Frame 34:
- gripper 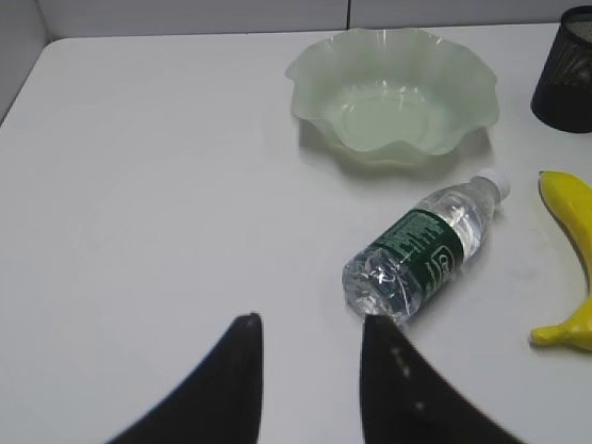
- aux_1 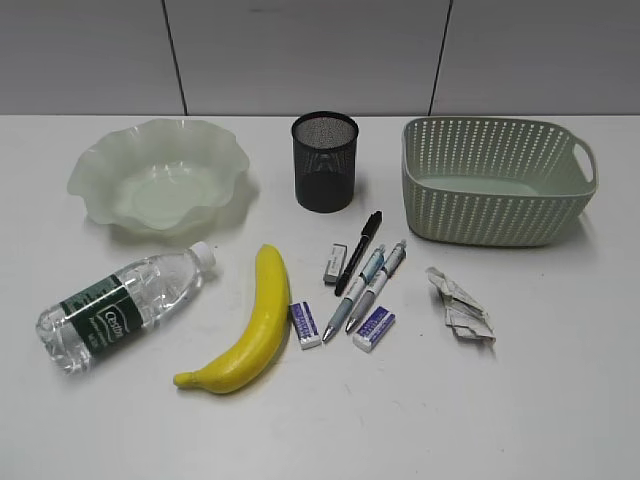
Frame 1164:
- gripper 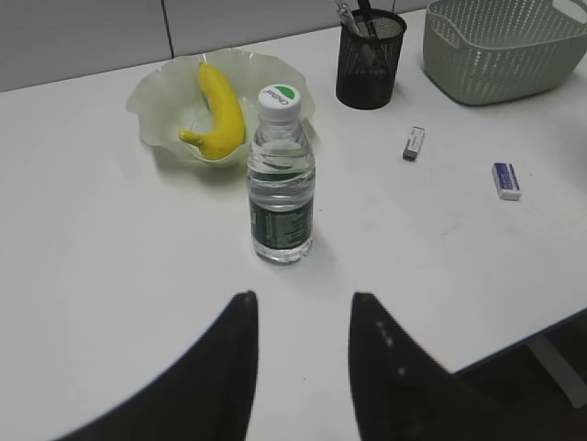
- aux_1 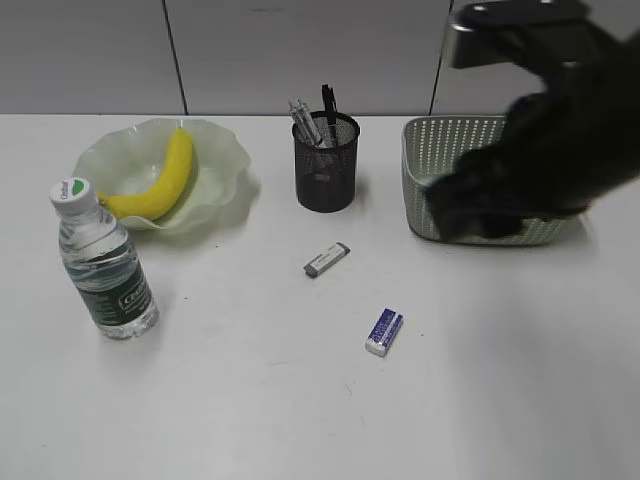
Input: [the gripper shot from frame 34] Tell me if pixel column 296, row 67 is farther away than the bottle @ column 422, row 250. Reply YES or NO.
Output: YES
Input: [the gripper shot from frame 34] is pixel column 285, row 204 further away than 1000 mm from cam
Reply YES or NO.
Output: NO
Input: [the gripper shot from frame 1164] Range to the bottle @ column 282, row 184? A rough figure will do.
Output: around 349 mm
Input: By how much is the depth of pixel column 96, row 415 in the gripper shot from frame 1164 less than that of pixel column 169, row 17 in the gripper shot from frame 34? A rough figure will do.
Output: 333 mm
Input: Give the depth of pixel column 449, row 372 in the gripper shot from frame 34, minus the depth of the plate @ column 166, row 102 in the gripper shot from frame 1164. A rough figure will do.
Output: -183 mm
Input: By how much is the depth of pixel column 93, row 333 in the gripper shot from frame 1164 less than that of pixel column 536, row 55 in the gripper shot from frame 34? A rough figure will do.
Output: 270 mm
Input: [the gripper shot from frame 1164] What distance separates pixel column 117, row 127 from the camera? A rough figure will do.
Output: around 564 mm
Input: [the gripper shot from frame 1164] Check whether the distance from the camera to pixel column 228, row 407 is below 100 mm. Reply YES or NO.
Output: YES
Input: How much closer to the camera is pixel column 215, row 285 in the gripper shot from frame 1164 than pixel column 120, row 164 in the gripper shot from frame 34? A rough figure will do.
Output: 114 mm
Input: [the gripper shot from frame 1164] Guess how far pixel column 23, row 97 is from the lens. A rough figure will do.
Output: around 601 mm
